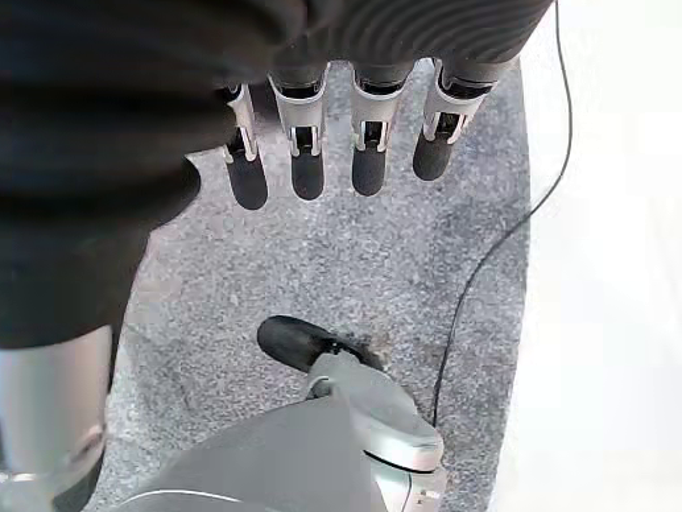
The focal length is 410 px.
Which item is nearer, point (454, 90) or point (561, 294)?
point (454, 90)

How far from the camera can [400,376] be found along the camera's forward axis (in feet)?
2.068

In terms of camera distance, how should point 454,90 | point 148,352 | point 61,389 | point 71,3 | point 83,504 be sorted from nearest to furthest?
1. point 71,3
2. point 61,389
3. point 83,504
4. point 454,90
5. point 148,352

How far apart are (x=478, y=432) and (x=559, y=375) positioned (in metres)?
0.160

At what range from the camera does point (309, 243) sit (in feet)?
2.195

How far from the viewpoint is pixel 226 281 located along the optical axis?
25.35 inches

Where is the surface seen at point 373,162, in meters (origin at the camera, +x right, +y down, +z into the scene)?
(0.015, -0.041, 0.189)

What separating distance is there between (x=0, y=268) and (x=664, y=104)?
1.008 metres

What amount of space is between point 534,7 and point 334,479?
0.165 metres

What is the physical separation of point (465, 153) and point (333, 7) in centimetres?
69.9

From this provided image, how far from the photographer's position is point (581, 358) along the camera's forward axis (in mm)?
664

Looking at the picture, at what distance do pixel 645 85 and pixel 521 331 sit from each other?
0.525 meters

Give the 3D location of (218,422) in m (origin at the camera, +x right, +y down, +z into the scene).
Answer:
(-0.178, 0.244, 0.595)

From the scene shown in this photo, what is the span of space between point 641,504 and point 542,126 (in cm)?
62.5

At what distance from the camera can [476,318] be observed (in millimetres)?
661

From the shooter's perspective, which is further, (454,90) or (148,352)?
(148,352)

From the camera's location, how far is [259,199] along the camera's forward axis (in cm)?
18.3

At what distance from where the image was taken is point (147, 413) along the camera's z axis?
591 mm

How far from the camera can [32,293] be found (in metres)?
0.049

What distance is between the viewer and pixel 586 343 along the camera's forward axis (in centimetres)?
67.0

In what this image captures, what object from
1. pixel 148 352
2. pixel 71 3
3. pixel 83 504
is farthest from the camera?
pixel 148 352

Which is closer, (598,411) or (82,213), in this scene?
(82,213)

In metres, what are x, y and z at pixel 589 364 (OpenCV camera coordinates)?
(0.391, 0.173, 0.663)
